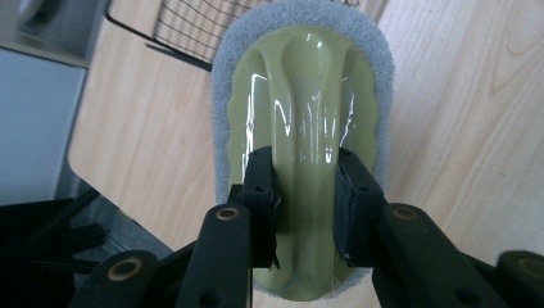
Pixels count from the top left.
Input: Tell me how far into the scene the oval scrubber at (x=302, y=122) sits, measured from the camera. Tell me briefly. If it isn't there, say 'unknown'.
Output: About 0.087m from the camera.
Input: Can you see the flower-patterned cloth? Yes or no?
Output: No.
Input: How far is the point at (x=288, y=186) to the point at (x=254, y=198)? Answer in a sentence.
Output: I get 0.017m.
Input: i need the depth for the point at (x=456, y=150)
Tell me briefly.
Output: Approximately 0.216m.
